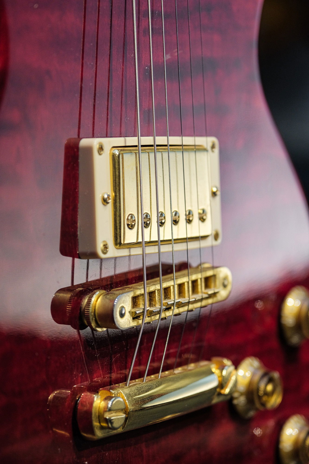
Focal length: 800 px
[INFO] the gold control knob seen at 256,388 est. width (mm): 26
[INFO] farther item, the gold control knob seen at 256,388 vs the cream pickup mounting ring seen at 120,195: gold control knob
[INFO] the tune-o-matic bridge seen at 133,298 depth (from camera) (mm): 292
